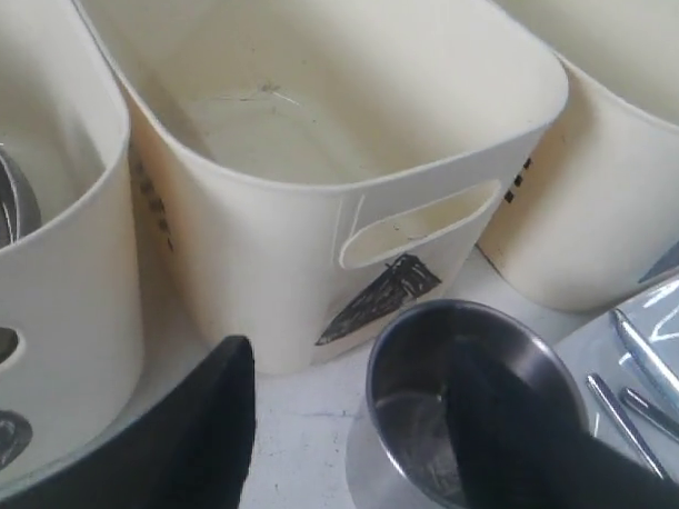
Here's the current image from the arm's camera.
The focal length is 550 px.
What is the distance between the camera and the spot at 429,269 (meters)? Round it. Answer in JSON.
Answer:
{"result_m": 0.26}
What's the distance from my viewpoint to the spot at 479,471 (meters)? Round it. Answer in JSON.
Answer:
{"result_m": 0.10}
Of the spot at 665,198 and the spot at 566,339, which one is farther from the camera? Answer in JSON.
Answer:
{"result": "spot at 566,339"}
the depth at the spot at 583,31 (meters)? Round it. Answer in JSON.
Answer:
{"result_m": 0.41}
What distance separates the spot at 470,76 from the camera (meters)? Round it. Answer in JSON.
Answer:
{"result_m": 0.28}
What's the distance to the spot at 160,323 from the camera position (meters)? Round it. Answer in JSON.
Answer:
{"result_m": 0.29}
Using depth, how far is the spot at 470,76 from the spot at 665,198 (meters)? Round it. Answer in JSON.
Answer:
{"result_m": 0.11}
